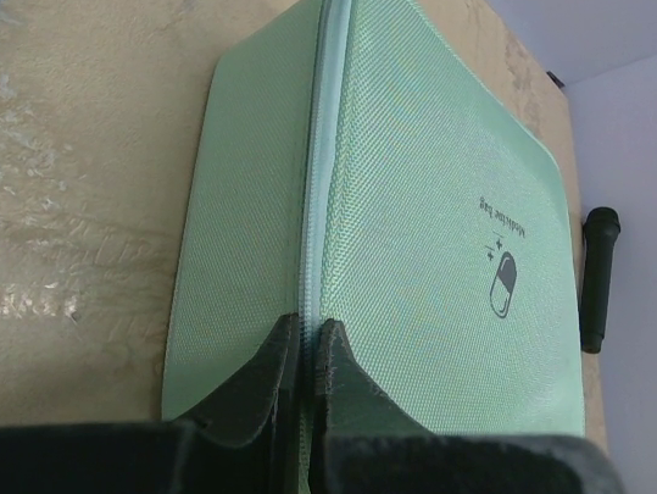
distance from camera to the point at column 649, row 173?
~0.689 m
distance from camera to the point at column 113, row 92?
~0.205 m
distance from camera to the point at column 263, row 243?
~0.163 m
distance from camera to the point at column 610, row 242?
~0.668 m
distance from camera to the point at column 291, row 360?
~0.107 m
